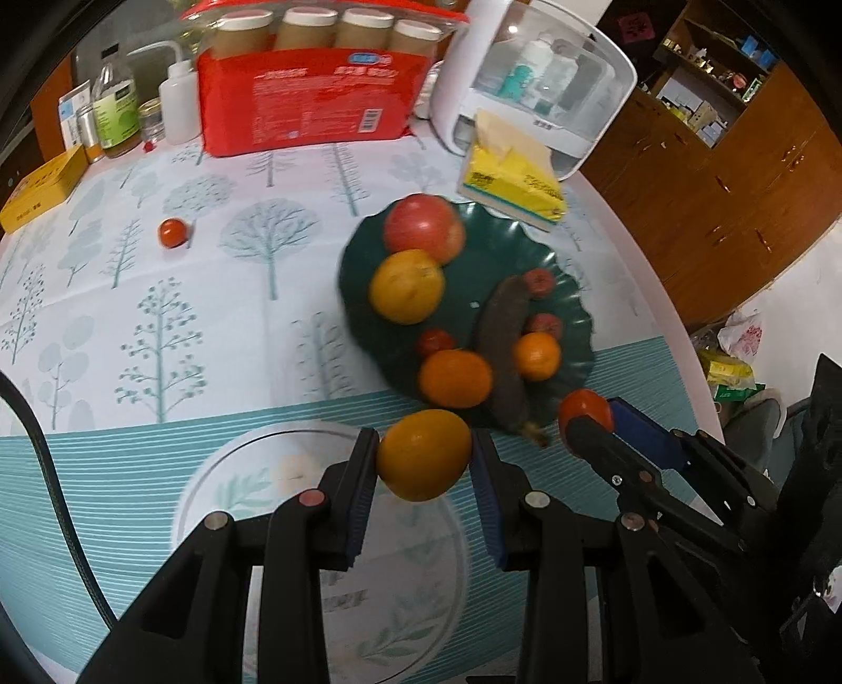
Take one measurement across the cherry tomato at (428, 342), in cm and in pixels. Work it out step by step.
Physical size ~ 2.6 cm
Edges: (416, 347), (450, 335)
Size in the image = sqrt((450 - 416)**2 + (347 - 335)**2) = 36 px
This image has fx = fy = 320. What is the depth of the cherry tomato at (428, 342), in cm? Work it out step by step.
Distance = focal length * physical size / size in the image = 320 * 2.6 / 36 = 23.1 cm
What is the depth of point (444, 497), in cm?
21.1
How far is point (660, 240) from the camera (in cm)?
132.8
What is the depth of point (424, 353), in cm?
23.1
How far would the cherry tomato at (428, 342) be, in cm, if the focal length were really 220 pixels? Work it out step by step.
Distance = focal length * physical size / size in the image = 220 * 2.6 / 36 = 15.9 cm
